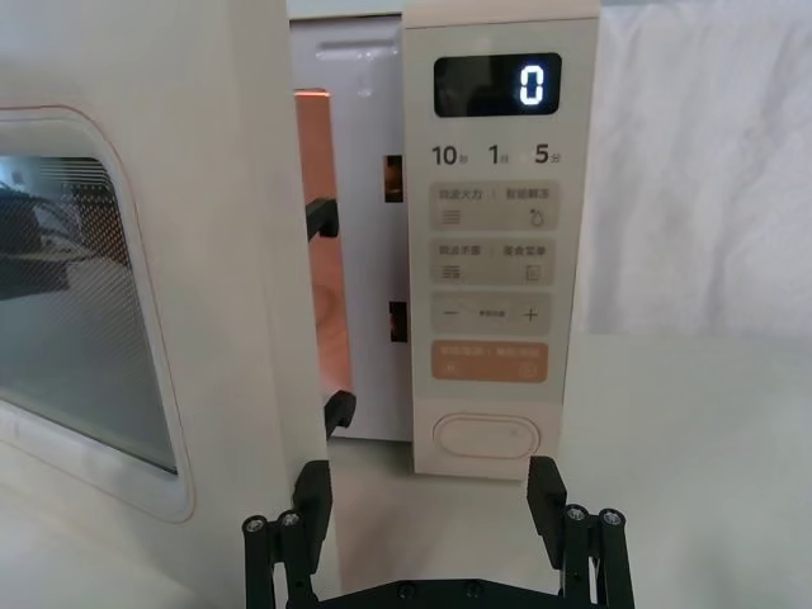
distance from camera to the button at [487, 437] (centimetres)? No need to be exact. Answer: about 27 cm
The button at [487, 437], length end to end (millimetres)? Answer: about 58 mm
